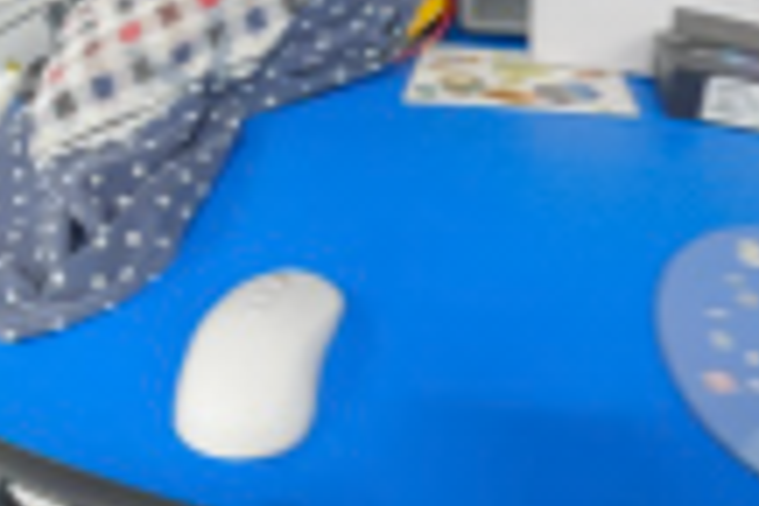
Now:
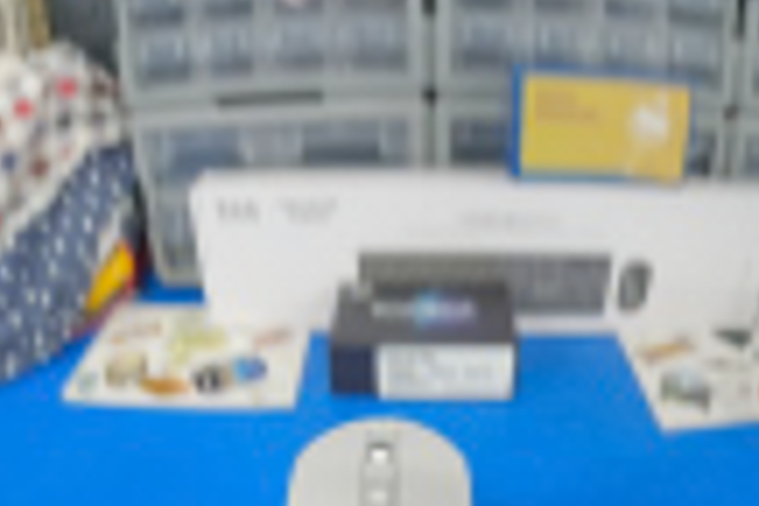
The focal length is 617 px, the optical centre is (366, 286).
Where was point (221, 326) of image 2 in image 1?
[541, 62]
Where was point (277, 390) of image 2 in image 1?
[618, 105]
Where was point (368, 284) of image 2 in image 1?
[683, 34]
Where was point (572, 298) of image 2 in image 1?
out of view
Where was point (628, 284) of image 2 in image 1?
out of view
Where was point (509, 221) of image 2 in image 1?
out of view
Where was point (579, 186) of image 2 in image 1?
out of view
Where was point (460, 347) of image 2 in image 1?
out of view
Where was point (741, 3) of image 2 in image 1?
out of view
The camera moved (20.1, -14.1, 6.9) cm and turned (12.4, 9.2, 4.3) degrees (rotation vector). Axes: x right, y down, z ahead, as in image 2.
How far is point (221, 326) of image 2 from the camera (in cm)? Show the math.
Same point in image 1: (541, 62)
Lens distortion: too large to triangulate
Estimated depth ~ 57.2 cm
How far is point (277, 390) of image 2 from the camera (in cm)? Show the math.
Same point in image 1: (618, 105)
Lens distortion: too large to triangulate
Estimated depth ~ 48.7 cm
